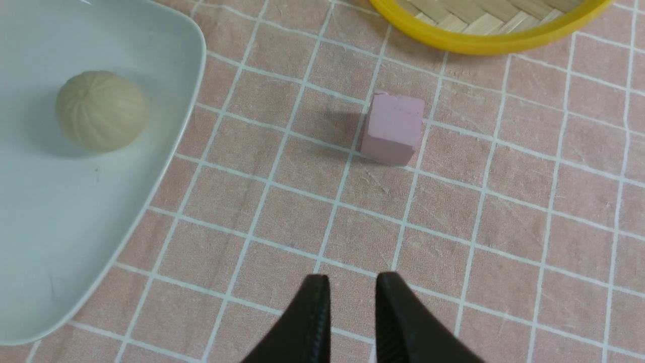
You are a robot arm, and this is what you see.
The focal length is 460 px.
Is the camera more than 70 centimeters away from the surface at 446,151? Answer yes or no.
no
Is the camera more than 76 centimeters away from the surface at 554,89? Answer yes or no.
no
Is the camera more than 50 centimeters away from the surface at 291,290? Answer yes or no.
no
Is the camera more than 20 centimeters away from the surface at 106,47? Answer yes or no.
yes
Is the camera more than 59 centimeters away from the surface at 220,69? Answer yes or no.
no
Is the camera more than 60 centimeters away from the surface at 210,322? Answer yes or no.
no
